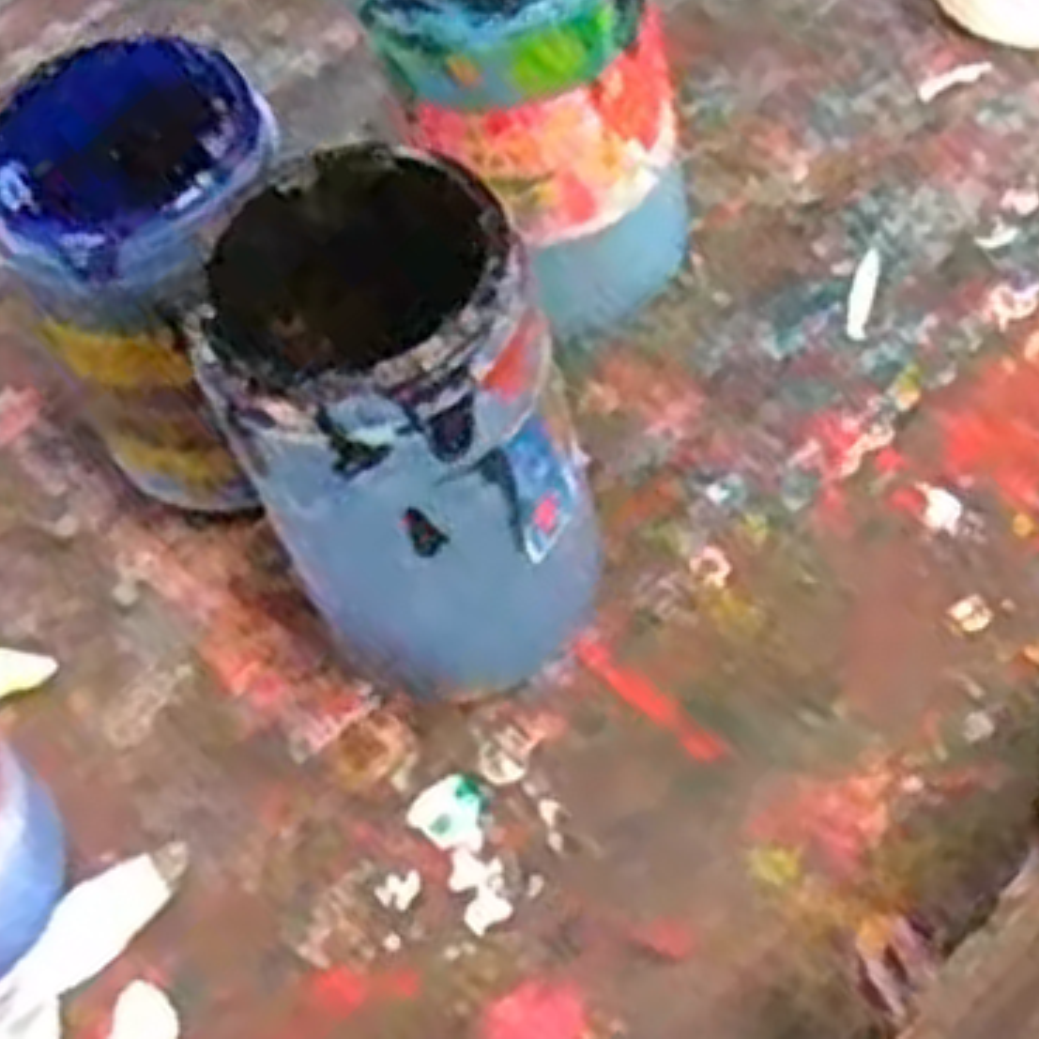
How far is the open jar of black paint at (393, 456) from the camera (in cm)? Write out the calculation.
Opposite edges: (306, 152), (488, 696)
Physical size ≈ 17.4 cm
Apparent size = √((488 − 306)² + (696 − 152)²) = 574 px
Focal length ≈ 1930 px
Depth = focal length × physical size ÷ apparent size = 1930 × 17.4 ÷ 574 = 58.5 cm
